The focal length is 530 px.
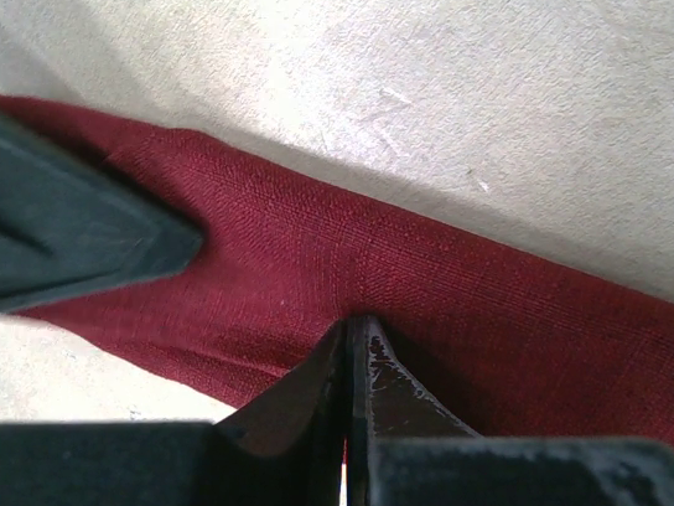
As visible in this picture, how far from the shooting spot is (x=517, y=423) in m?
0.136

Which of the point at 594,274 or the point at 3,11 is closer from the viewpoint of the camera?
the point at 594,274

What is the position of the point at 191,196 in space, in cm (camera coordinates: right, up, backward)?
(-4.0, 1.6, -15.2)

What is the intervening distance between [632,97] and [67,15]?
165 millimetres

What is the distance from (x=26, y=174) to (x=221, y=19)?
0.208ft

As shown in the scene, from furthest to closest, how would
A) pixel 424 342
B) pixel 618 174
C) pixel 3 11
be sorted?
pixel 3 11
pixel 424 342
pixel 618 174

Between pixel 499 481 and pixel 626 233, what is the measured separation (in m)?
0.106

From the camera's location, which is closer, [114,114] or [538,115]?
[538,115]

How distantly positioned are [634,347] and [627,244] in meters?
0.024

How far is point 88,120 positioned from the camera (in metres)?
0.172

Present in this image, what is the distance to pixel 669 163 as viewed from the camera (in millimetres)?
110

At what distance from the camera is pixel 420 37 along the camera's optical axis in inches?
4.93

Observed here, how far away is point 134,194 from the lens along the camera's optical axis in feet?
0.477

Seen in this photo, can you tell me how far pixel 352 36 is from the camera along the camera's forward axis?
133 millimetres

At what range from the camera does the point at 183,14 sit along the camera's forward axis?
15.2cm

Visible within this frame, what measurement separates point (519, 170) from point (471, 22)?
0.036 metres

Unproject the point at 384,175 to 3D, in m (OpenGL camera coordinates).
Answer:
(0.013, 0.021, -0.141)

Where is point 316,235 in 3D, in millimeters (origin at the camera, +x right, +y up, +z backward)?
(-5, 5, -140)

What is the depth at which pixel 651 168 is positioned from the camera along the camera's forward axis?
0.112 m

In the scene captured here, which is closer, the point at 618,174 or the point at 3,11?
the point at 618,174

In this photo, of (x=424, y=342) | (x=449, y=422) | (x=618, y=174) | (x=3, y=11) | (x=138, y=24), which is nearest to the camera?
(x=449, y=422)

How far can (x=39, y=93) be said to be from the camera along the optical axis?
0.615ft

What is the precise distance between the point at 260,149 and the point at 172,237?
35 millimetres
